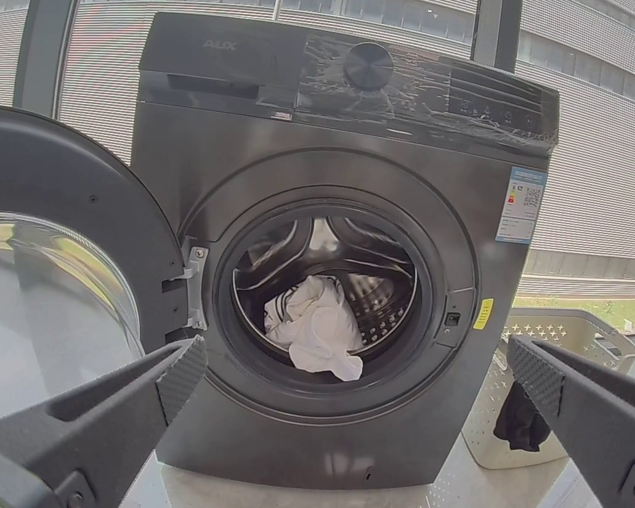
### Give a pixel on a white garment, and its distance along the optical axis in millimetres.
(315,324), 558 mm

